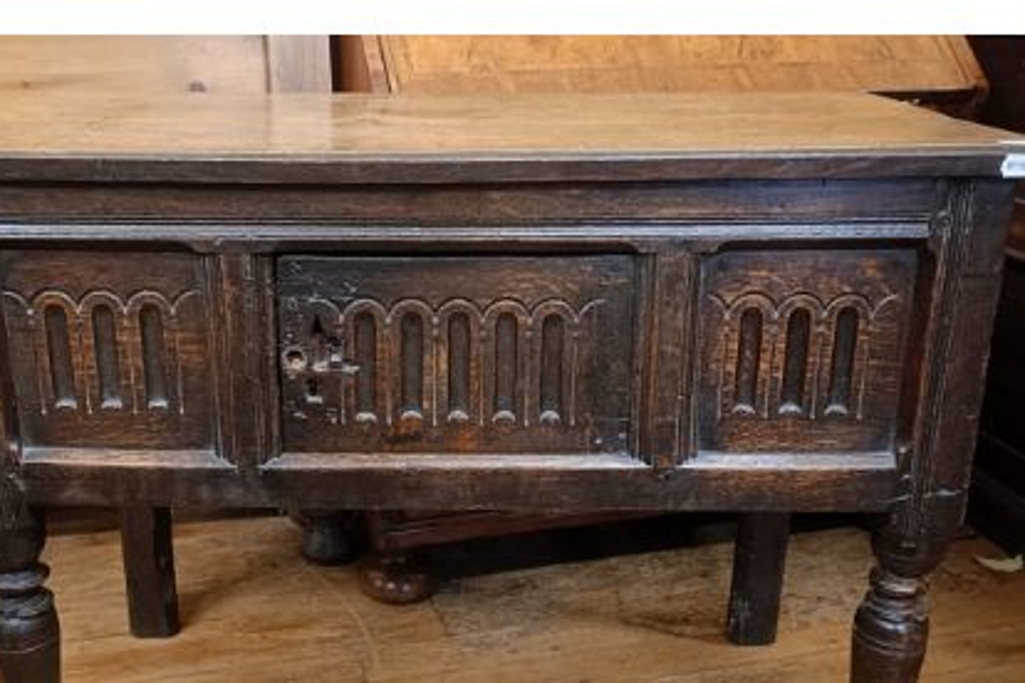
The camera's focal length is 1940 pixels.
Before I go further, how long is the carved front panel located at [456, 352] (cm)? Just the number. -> 33.8
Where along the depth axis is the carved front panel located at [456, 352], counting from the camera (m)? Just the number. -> 1.884
